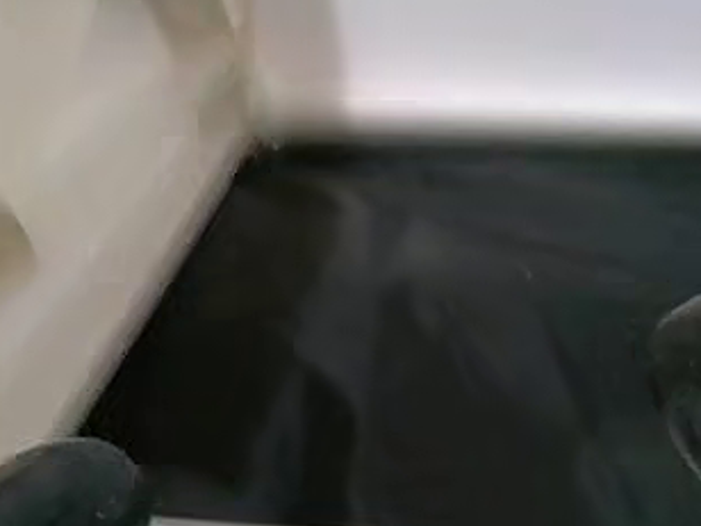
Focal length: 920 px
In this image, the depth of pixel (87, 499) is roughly 3.2 inches.
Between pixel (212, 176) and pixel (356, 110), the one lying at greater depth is pixel (356, 110).
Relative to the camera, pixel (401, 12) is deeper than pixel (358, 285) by 6.7 inches.
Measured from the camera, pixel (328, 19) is 21.6 inches away.
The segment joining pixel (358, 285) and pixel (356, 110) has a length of 8.0 inches.
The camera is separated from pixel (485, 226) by 17.6 inches.
